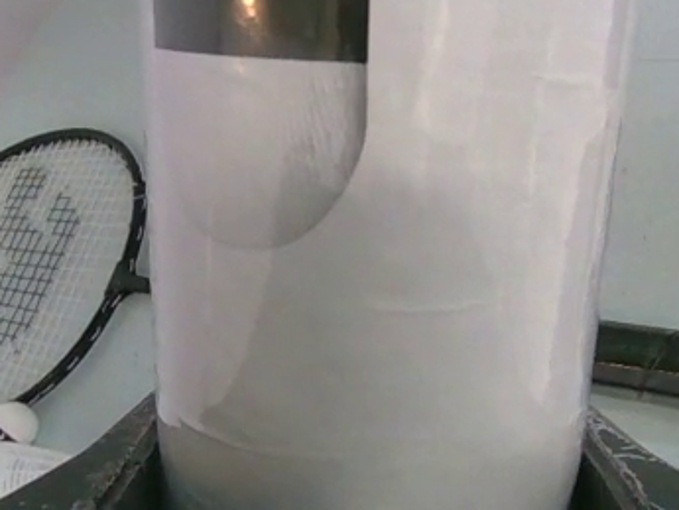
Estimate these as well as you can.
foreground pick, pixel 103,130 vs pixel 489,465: pixel 489,465
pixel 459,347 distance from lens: 8.5 centimeters
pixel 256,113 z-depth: 8.1 centimeters
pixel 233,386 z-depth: 9.0 centimeters
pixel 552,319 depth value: 9.0 centimeters
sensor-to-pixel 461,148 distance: 7.9 centimeters
